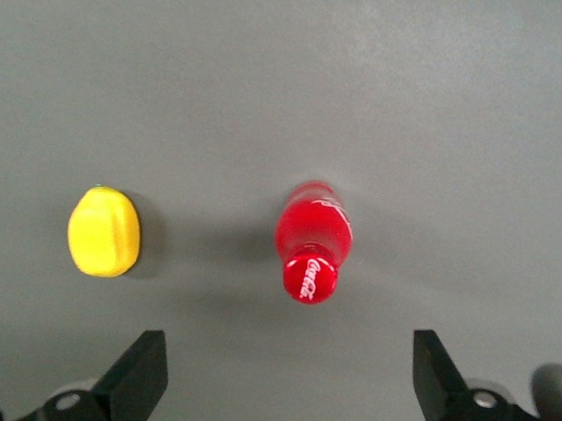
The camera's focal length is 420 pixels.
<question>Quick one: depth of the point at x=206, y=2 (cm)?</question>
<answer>35.2 cm</answer>
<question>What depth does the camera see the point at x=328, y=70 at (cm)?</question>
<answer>35.5 cm</answer>
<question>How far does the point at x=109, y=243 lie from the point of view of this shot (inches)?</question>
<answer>14.2 in</answer>
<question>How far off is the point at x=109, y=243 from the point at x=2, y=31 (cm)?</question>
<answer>20.6 cm</answer>
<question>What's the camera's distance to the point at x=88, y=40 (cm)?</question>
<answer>36.6 cm</answer>
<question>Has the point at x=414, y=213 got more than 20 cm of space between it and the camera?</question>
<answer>yes</answer>
